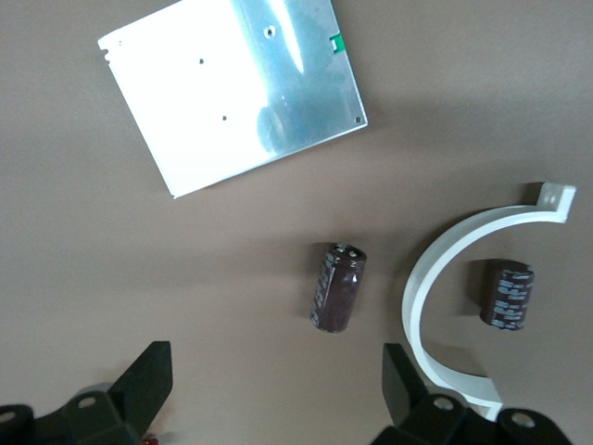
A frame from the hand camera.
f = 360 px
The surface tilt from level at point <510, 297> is 18°.
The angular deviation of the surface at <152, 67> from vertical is 89°.
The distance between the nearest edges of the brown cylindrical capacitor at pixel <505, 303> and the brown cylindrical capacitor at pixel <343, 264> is 0.094 metres.
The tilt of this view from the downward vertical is 17°.
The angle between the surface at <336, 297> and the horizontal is 3°.
